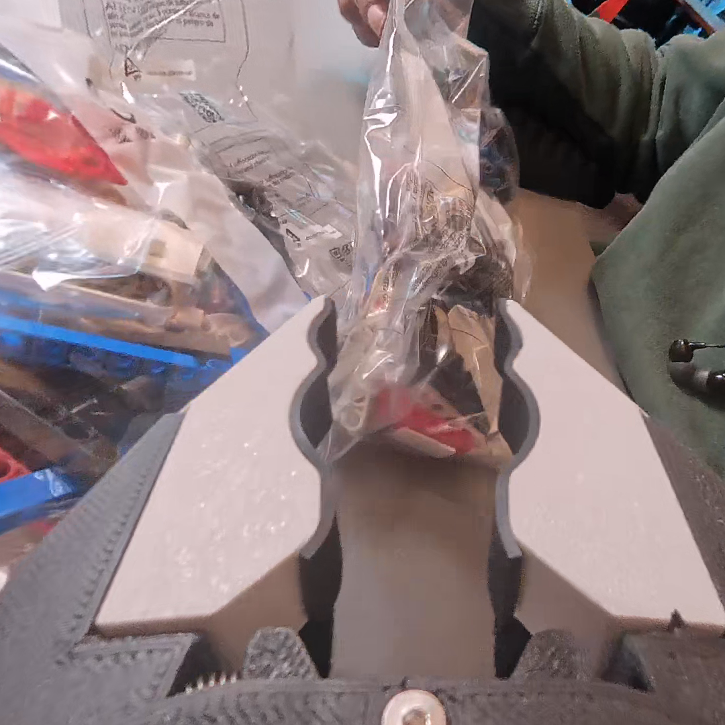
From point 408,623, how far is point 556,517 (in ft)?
0.378

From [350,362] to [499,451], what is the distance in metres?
0.089

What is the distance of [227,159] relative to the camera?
257 millimetres

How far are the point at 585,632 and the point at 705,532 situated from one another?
0.023 m

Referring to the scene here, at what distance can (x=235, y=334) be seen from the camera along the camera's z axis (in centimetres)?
17.3

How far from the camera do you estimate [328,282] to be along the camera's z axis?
24.0 cm

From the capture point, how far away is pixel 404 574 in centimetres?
18.0

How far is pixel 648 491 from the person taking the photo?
0.248 ft

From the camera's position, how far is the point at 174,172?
0.193m

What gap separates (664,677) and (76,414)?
0.128 metres

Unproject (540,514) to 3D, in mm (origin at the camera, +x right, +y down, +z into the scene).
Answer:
(25, 21, 74)

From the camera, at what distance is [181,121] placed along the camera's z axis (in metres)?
0.236

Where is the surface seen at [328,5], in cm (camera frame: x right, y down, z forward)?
(-2.5, -28.2, 42.8)

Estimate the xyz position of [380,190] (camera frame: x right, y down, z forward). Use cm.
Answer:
(0.6, -5.0, 15.7)

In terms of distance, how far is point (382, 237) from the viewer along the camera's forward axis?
152 millimetres

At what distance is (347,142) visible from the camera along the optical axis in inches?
12.61
